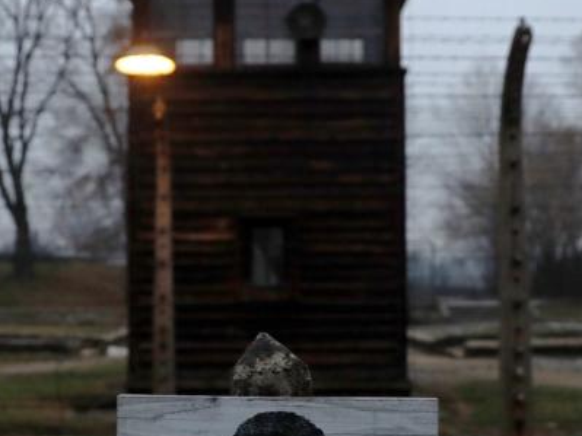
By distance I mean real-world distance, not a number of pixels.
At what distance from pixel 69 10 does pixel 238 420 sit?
3345cm

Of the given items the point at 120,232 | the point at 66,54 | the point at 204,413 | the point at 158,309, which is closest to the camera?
the point at 204,413

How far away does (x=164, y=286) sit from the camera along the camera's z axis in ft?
28.1

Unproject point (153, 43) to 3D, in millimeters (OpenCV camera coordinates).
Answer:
(-1656, -2101, 12833)

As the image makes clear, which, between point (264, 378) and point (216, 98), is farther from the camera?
point (216, 98)

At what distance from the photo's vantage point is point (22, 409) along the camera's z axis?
36.3 ft

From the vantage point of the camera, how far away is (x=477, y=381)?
47.3 feet

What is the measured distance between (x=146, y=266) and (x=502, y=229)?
7242 mm

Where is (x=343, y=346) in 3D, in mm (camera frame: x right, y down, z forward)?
(626, 1536, 12543)

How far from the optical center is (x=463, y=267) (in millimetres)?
35444

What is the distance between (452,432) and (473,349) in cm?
901

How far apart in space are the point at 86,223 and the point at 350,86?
11.8 ft

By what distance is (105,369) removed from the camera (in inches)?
614

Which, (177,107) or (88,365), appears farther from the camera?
(88,365)

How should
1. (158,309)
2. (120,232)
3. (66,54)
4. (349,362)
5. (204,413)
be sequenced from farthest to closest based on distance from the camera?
(120,232) → (349,362) → (66,54) → (158,309) → (204,413)

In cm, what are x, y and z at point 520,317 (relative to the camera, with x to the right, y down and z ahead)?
(131, 57, 606)

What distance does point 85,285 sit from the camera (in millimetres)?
12277

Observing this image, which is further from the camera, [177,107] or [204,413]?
[177,107]

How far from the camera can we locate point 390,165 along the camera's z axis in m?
12.7

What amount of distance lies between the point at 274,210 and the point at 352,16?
2521 mm

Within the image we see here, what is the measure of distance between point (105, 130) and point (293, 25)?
52.7 ft

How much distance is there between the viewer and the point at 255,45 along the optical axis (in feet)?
42.3

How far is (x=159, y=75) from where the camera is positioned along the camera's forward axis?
7.73 meters
